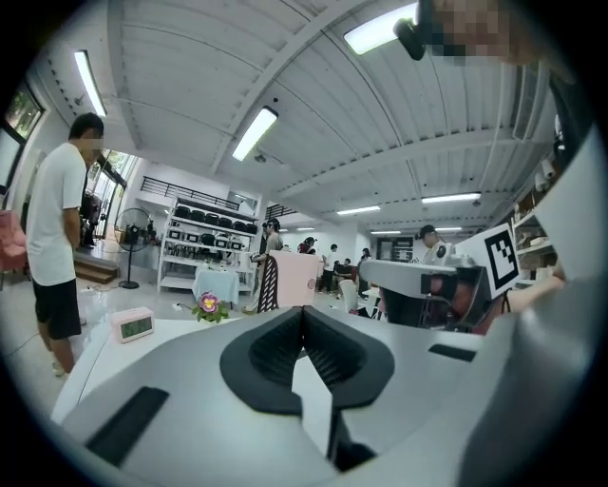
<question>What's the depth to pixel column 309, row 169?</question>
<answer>Depth: 111.5 inches.</answer>
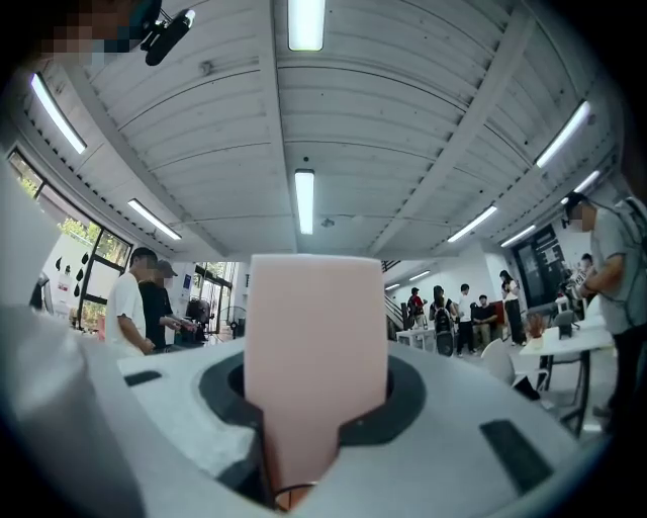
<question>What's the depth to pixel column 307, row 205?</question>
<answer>Depth: 70.6 inches.</answer>
